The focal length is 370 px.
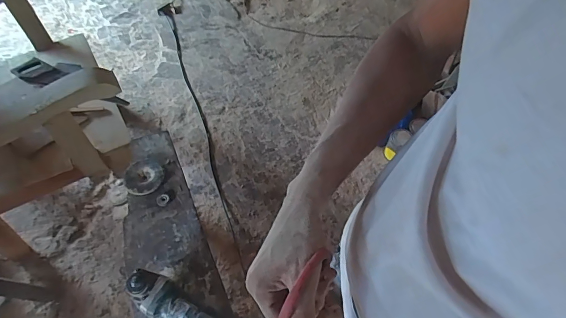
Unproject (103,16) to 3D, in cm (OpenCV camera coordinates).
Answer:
(-110.9, -88.3, 229.6)

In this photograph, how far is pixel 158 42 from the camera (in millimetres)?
2169

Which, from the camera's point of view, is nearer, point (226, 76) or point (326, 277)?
point (326, 277)

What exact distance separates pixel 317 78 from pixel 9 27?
184.1 centimetres

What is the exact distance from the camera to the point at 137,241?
802 mm

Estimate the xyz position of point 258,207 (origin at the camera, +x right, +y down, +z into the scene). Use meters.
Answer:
(-0.103, 0.207, 1.583)

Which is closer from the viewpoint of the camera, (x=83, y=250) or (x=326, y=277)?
(x=326, y=277)

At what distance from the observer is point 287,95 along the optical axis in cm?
194.5

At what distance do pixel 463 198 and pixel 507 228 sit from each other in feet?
0.156

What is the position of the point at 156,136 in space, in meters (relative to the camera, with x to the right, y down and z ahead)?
(-0.325, -0.058, 0.950)

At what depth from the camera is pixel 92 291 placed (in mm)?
1397

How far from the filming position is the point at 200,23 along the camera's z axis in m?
2.278

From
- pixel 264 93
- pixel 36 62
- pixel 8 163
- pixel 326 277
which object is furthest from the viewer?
pixel 264 93

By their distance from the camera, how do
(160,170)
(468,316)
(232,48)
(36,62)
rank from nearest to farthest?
(468,316) → (160,170) → (36,62) → (232,48)

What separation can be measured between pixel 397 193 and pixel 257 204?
126.0 cm

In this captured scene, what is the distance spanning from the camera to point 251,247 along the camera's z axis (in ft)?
4.865

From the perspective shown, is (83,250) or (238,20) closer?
(83,250)

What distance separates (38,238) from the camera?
151.0 cm

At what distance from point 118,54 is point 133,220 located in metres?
1.607

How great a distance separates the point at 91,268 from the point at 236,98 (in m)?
1.022

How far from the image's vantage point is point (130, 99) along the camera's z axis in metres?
1.924

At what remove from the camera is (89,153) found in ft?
4.107

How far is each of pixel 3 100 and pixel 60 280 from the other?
701 millimetres
